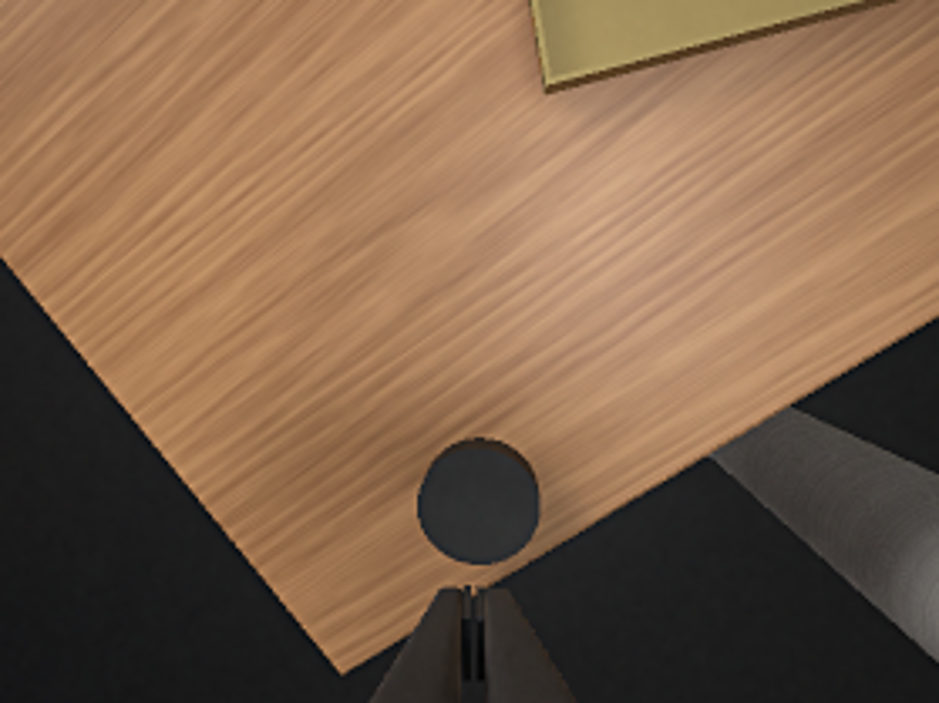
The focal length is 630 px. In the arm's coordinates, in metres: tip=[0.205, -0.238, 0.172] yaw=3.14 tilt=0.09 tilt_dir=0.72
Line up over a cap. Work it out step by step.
Cap: pixel (479, 502)
Where the gripper would land: (489, 498)
Offset right in the image ≈ -0.004 m
Offset up in the image ≈ -0.002 m
Image right, in the arm's axes = (cos(yaw), sin(yaw)) = (cos(3.14), sin(3.14)) = (-1.000, 0.002)
Image up, in the arm's axes = (-sin(yaw), cos(yaw)) = (-0.002, -1.000)
Move = offset right × image right + offset up × image up = -0.004 × (-1.000, 0.002) + (-0.002) × (-0.002, -1.000) = (0.004, 0.002) m
New position = tip + move = (0.205, -0.238) + (0.004, 0.002) = (0.209, -0.236) m
Distance to move = √(0.004² + 0.002²) = 0.004 m
Lined up before moving (within 0.02 m)? 0.004 < 0.02, so yes
